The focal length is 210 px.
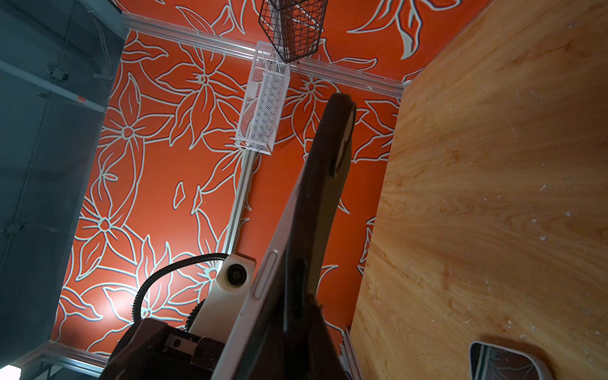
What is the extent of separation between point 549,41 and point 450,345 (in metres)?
0.36

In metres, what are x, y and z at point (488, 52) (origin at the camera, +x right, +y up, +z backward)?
(0.296, 0.191, -0.330)

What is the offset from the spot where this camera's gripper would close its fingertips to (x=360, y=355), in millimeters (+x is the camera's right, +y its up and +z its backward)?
(156, -341, -425)

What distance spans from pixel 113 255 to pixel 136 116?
1.416ft

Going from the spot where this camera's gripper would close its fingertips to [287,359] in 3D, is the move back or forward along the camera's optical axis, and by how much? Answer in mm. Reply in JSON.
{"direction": "back", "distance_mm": 29}

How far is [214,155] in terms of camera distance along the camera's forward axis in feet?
2.31

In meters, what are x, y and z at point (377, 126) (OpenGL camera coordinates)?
(0.266, 0.177, -0.701)

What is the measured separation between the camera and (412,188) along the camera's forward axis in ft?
1.52

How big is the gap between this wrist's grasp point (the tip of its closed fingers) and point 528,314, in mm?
252

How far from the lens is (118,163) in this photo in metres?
0.70

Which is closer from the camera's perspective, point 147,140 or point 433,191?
point 433,191

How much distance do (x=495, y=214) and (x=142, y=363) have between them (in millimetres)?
387

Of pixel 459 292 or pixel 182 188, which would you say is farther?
pixel 182 188

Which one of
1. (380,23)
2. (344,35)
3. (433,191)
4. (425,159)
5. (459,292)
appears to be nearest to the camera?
(459,292)

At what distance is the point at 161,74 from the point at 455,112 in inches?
33.18

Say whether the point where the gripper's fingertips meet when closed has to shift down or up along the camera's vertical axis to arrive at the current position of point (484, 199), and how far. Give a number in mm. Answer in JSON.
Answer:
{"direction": "up", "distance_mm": 31}

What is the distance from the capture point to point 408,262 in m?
0.41

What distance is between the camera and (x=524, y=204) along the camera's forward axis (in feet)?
0.74

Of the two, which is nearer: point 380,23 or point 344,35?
point 380,23

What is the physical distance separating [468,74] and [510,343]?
0.37 metres

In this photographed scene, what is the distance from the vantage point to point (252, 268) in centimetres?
22.4

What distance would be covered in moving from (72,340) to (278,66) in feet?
3.43

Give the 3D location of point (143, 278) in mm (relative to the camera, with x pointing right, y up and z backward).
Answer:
(-496, -287, -689)

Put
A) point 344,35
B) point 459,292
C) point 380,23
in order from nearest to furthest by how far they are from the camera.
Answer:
point 459,292 < point 380,23 < point 344,35

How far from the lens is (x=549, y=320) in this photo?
0.605ft

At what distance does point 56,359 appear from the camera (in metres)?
0.66

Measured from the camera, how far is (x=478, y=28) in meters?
0.37
